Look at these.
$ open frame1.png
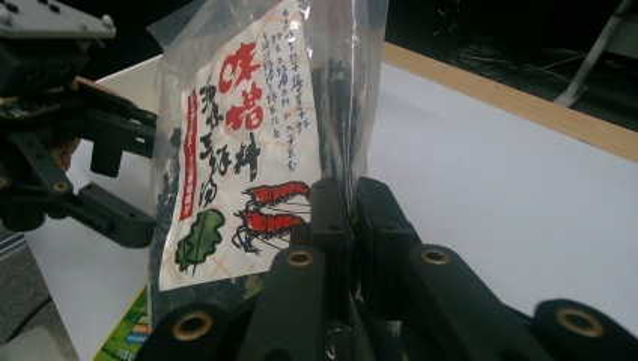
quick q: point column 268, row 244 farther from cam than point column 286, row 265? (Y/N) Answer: Y
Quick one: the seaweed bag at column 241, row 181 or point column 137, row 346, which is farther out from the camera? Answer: point column 137, row 346
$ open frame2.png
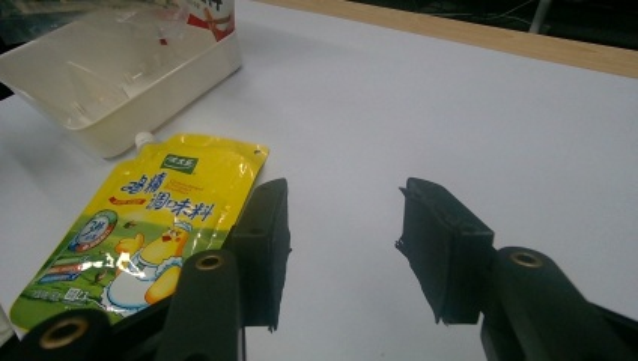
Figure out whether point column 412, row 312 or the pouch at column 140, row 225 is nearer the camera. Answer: point column 412, row 312
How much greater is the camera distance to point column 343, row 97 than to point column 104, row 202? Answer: approx. 0.08 m
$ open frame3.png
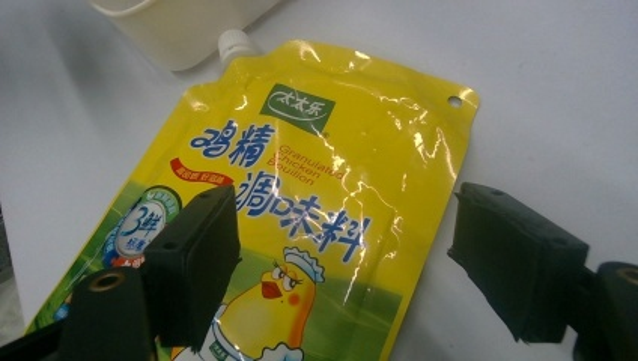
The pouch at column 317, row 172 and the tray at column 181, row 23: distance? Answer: approx. 0.12 m
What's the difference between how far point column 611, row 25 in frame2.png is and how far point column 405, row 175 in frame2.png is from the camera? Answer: approx. 1.25 m
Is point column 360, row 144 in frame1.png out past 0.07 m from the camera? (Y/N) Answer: Y
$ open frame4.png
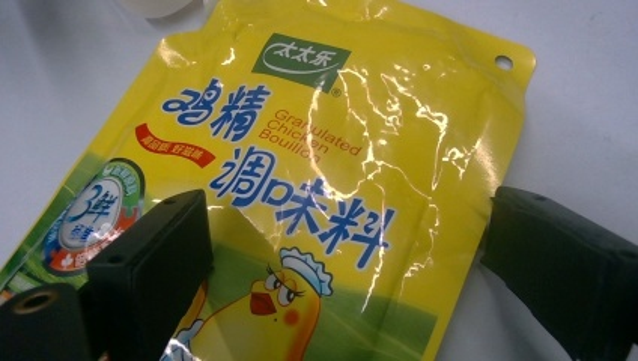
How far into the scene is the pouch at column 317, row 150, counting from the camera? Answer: approx. 0.11 m
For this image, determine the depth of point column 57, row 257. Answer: approx. 0.11 m
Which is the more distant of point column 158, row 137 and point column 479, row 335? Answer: point column 158, row 137
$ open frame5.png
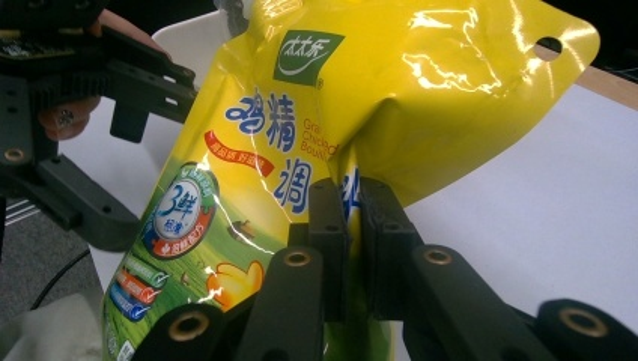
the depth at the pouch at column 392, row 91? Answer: approx. 0.07 m
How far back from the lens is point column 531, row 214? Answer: approx. 0.26 m
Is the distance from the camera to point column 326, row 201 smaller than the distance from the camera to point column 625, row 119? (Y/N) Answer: Y
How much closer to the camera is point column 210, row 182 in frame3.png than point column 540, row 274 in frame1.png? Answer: 0.13 m
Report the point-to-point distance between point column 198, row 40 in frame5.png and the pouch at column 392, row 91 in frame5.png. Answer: approx. 0.29 m
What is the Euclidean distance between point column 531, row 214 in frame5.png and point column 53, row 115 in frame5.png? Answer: approx. 0.33 m
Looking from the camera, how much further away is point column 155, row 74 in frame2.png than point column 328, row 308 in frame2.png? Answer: approx. 0.24 m
